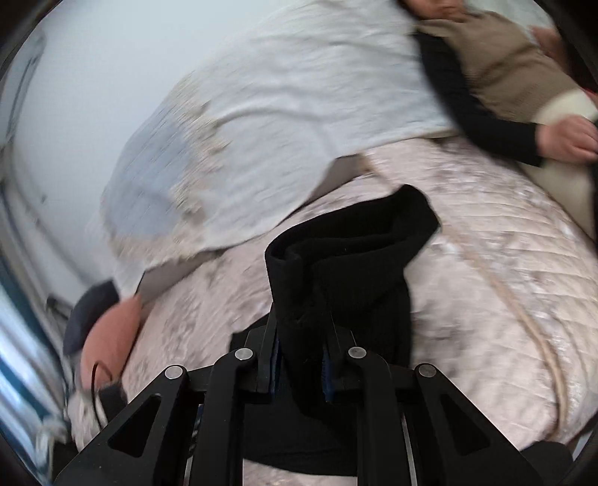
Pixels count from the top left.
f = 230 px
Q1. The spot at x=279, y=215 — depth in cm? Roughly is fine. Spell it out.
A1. fifty-eight centimetres

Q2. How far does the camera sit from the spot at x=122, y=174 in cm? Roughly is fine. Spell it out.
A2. sixty-three centimetres

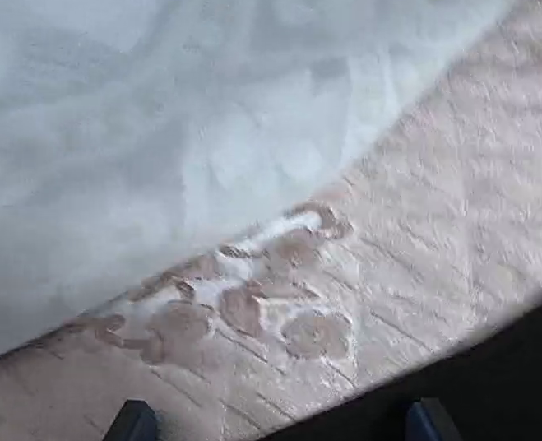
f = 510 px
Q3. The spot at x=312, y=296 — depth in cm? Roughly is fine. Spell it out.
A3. thirteen centimetres

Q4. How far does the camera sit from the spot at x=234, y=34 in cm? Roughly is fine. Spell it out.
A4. twelve centimetres

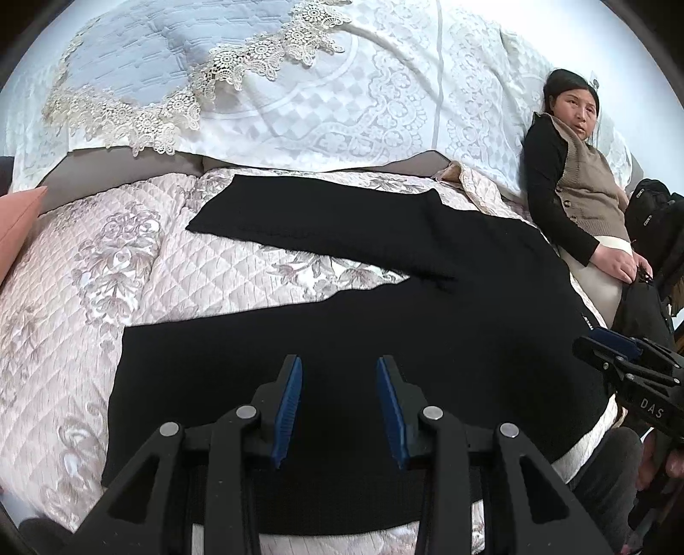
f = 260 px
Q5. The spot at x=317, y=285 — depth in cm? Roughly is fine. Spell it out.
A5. twenty-six centimetres

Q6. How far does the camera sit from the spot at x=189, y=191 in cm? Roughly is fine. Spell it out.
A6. forty centimetres

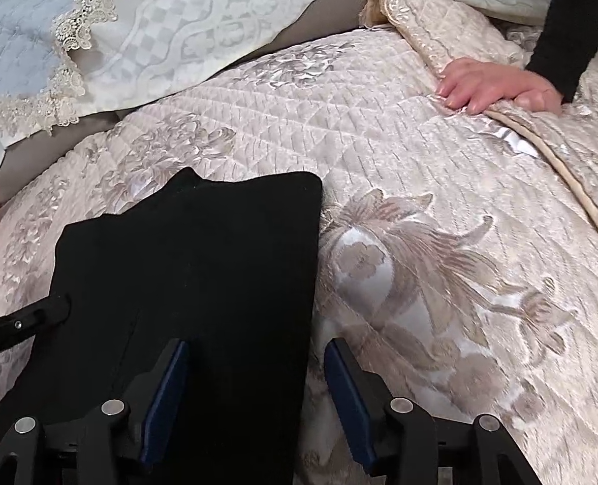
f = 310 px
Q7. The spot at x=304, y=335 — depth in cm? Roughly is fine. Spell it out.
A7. twelve centimetres

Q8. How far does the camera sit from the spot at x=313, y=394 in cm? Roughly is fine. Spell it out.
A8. eleven centimetres

